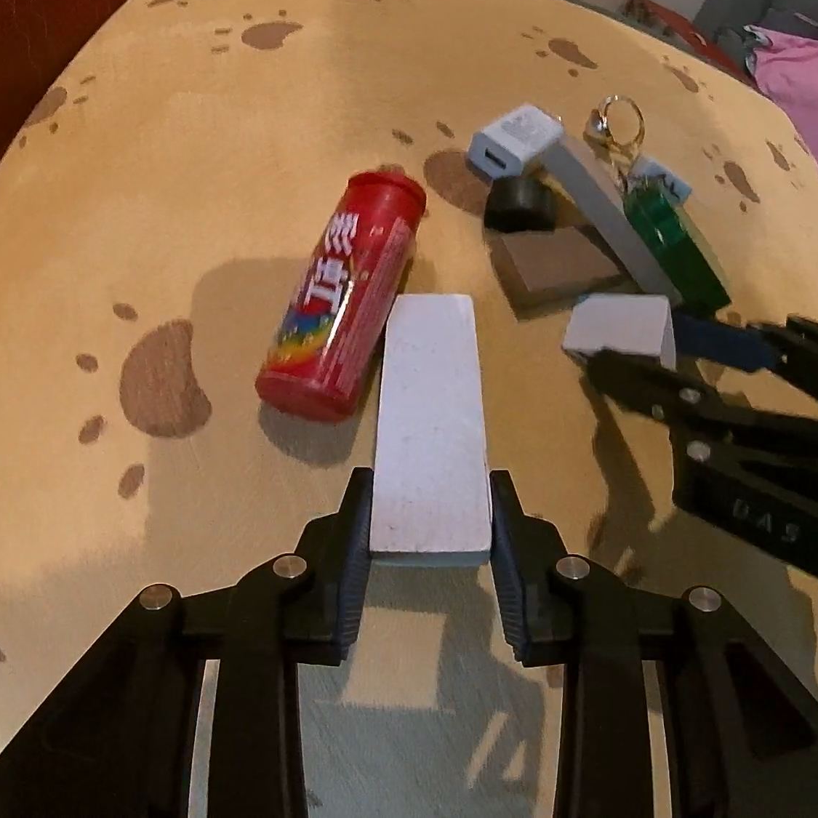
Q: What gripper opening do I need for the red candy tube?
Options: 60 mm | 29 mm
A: 29 mm
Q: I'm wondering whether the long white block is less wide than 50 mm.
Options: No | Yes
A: Yes
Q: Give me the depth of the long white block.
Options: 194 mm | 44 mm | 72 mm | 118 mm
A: 118 mm
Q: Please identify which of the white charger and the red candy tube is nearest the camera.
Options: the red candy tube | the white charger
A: the red candy tube
